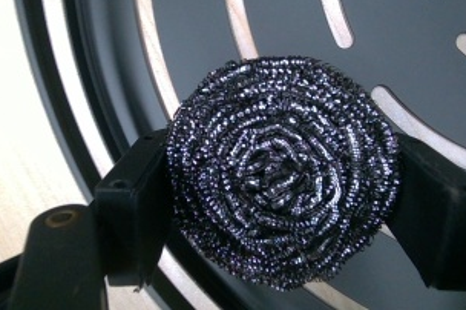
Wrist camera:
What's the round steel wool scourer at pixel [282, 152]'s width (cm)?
approx. 5 cm
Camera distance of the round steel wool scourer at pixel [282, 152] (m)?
approx. 0.07 m
